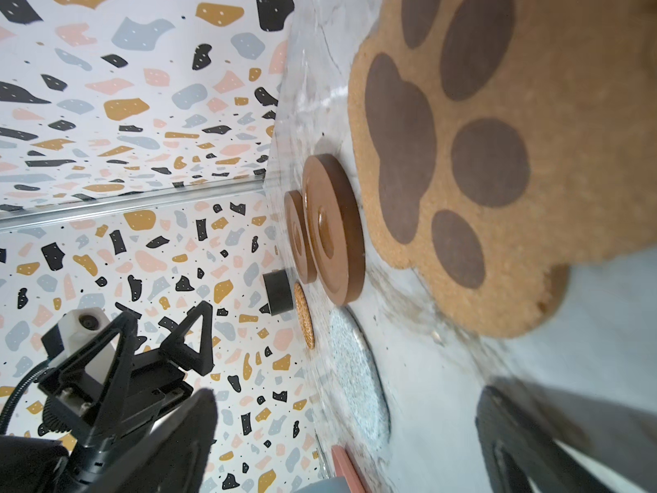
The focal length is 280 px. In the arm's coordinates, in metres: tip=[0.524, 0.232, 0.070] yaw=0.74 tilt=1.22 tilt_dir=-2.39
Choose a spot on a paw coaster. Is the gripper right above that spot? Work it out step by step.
Paw coaster: pixel (547, 125)
Where the gripper would land: (454, 361)
Gap right in the image ≈ 0.016 m
Gap up in the image ≈ 0.083 m
Image right, in the arm's axes = (cos(yaw), sin(yaw)) = (cos(0.74), sin(0.74)) = (0.738, 0.674)
Image up, in the arm's axes = (-sin(yaw), cos(yaw)) = (-0.674, 0.738)
Move = gap right · image right + gap up · image up = 0.016 · (0.738, 0.674) + 0.083 · (-0.674, 0.738) = (-0.044, 0.072) m
Target = tip + move = (0.524, 0.232) + (-0.044, 0.072) = (0.480, 0.304) m
Length of the move = √((-0.044)² + 0.072²) = 0.084 m
Lined up (within 0.02 m)? 0.084 ≥ 0.02, so no
